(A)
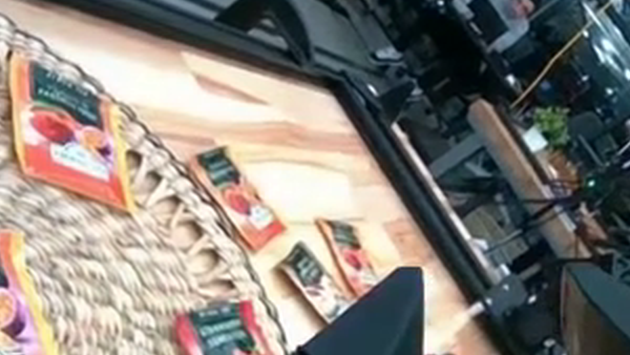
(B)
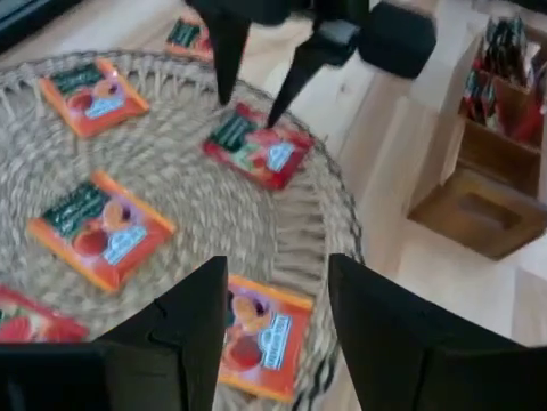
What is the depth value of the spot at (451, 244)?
304 millimeters
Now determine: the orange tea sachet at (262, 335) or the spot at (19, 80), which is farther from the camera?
the spot at (19, 80)
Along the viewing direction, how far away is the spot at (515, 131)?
346 millimeters
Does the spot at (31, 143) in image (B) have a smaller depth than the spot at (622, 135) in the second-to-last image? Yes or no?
yes
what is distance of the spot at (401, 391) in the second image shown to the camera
68 millimeters
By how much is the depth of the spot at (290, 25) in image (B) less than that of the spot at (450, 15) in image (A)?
3162 millimeters
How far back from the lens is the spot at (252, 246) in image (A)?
455 millimeters
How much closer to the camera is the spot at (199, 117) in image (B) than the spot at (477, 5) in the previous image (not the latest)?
3186 millimeters
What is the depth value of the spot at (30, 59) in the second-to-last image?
386 millimeters
